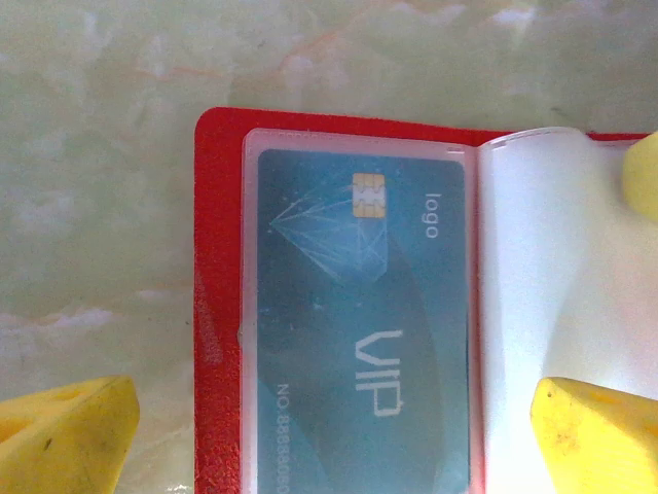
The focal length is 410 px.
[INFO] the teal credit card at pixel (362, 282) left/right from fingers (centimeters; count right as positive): 0.7
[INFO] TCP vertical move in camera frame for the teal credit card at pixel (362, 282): up
